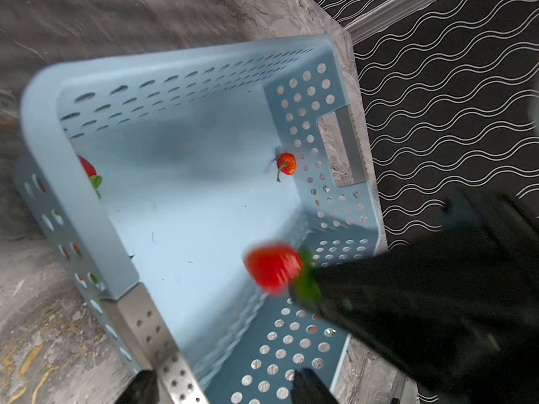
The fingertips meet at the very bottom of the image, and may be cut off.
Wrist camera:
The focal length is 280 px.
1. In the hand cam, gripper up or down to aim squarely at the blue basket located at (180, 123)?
up
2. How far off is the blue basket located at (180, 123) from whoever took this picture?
8.8in
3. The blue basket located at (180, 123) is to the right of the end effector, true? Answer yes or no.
no
